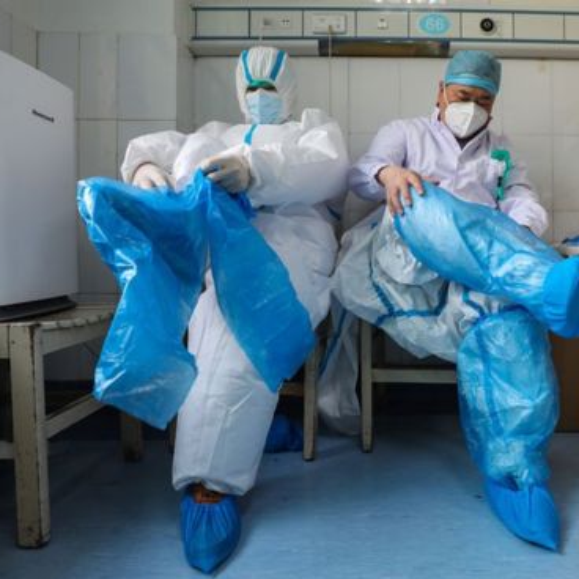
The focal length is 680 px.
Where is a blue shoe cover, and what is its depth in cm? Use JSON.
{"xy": [210, 532], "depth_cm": 143.5}
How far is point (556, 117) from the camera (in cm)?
253.9
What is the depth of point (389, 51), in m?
2.451
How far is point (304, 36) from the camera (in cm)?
242.1
